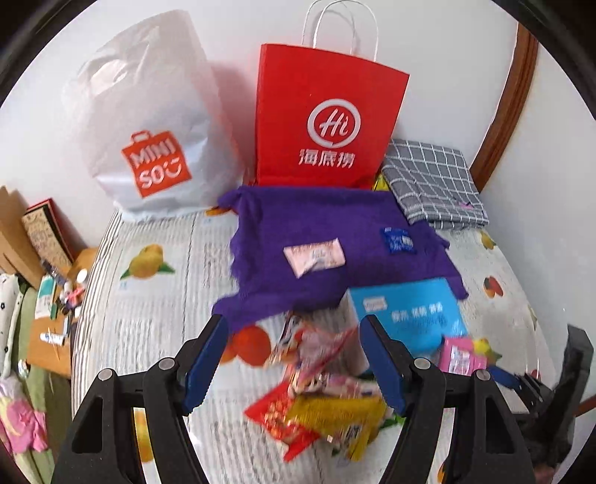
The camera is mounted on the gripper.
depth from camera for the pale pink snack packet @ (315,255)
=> 12 in
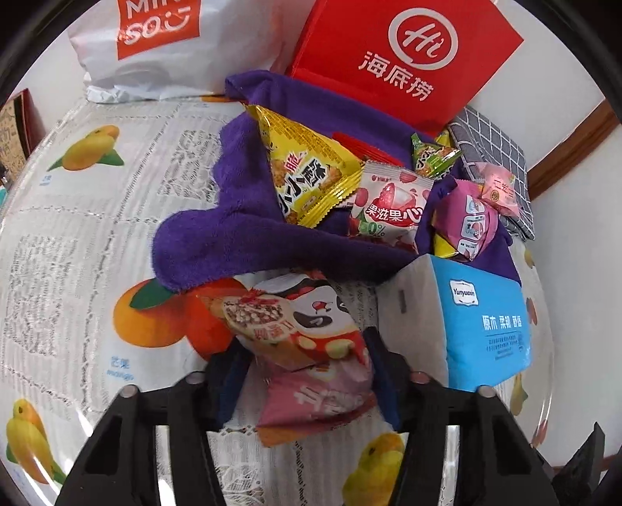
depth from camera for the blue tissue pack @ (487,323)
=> 5 in
